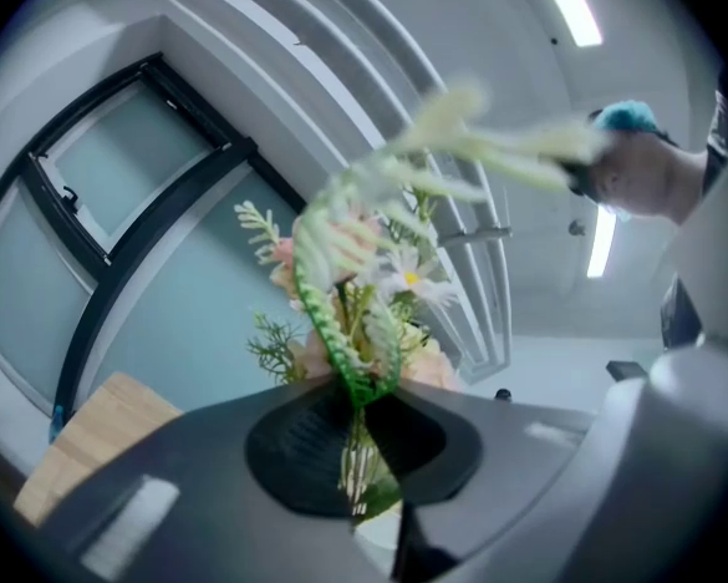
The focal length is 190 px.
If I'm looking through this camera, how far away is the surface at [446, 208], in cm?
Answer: The depth is 90.6 cm.
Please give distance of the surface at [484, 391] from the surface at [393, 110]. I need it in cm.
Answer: Straight line: 340.8 cm.
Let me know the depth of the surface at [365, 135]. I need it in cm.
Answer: Looks like 75.3 cm.
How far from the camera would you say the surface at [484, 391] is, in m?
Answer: 2.440 m, roughly.
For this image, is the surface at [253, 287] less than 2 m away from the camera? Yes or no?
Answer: Yes
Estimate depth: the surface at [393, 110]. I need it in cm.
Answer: 58.6 cm.
